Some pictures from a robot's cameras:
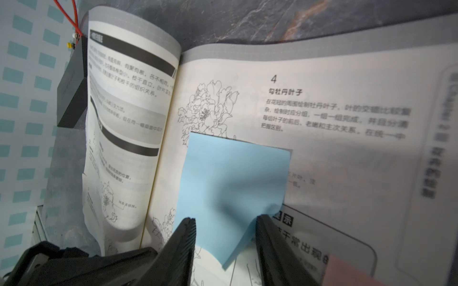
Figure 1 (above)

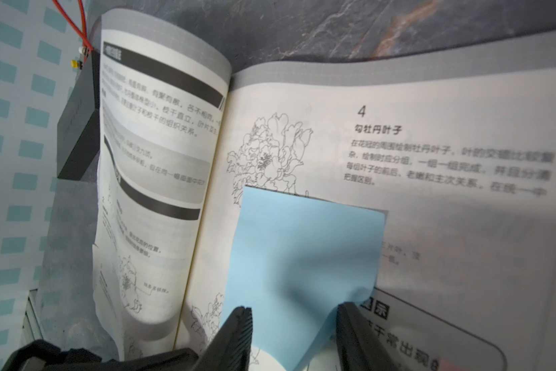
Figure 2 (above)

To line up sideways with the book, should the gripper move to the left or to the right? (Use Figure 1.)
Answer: right
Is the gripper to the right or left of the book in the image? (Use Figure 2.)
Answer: left
